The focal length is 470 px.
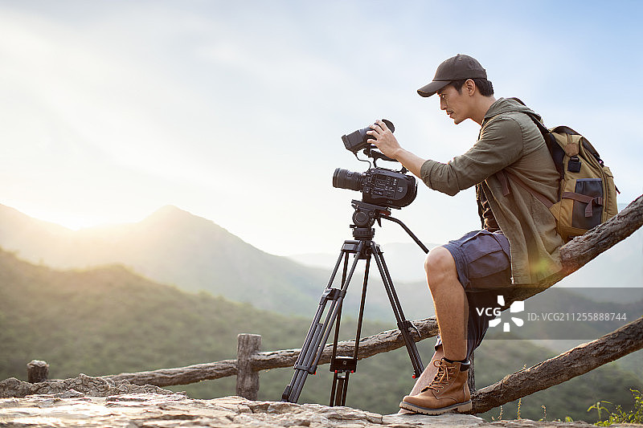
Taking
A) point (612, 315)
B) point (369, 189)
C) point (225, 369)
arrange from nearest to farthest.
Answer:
point (369, 189) → point (612, 315) → point (225, 369)

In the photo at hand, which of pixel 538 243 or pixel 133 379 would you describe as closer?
pixel 538 243

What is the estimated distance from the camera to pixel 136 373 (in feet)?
15.4

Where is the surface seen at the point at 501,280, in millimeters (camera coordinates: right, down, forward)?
(863, 319, 2252)

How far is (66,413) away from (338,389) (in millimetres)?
1451

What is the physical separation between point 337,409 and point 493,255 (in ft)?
3.30

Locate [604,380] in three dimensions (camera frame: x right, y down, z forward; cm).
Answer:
(378, 223, 631)

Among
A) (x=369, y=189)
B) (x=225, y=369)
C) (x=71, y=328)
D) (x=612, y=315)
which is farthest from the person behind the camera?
(x=71, y=328)

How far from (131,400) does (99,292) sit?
1072 cm

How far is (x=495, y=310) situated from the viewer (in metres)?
2.45

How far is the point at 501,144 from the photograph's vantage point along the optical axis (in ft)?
7.15

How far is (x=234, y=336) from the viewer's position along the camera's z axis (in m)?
13.1

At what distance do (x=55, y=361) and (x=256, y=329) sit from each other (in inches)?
194

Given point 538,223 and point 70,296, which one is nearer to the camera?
point 538,223

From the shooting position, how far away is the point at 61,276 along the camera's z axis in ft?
37.8

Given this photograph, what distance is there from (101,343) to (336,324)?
10158 mm

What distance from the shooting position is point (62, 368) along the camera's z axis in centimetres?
1077

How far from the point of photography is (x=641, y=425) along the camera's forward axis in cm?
187

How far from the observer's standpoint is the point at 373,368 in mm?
11055

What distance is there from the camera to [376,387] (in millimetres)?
10617

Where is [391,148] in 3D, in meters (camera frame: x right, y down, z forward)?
(0.37, -0.35, 2.51)

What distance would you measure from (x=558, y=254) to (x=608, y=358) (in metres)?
0.63

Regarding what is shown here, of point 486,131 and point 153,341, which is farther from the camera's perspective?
point 153,341
